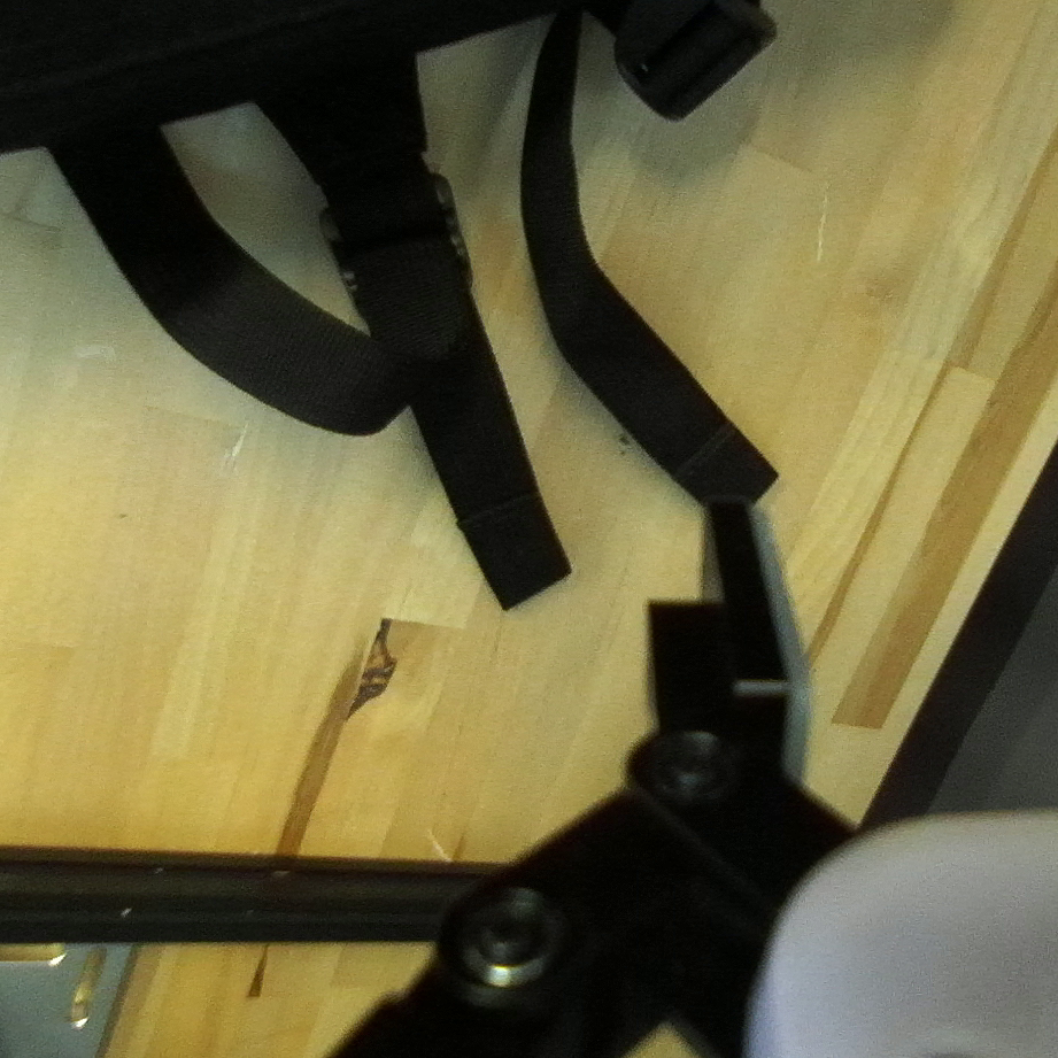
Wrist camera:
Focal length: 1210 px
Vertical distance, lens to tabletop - 32.5 cm
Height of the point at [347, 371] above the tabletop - 6.5 cm
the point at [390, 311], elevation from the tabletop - 3.7 cm
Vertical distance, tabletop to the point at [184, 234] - 4.1 cm
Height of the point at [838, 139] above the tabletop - 0.0 cm
